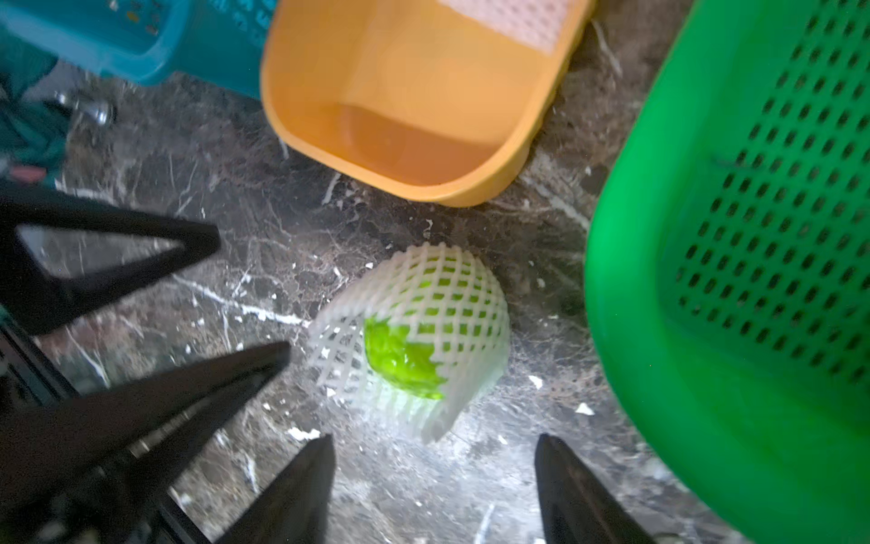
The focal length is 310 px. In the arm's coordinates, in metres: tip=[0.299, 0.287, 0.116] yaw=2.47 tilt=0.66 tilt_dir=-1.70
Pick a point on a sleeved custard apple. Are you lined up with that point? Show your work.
Sleeved custard apple: at (404, 357)
Spot straight below the gripper: (478, 399)
Offset right in the picture ≈ -0.024 m
Offset up in the picture ≈ 0.023 m
Picture right, in the arm's axes = (cos(yaw), sin(yaw)) = (cos(2.47), sin(2.47)) = (-0.783, 0.622)
Picture up, in the arm's axes = (-sin(yaw), cos(yaw)) = (-0.622, -0.783)
Move = offset right × picture right + offset up × picture up = -0.024 × (-0.783, 0.622) + 0.023 × (-0.622, -0.783) = (0.004, -0.033) m
Goal = tip + move = (0.299, 0.287) + (0.004, -0.033) = (0.303, 0.254) m
Length of the move = √(0.004² + (-0.033)²) = 0.033 m
Lined up (within 0.02 m)? 0.033 ≥ 0.02, so no
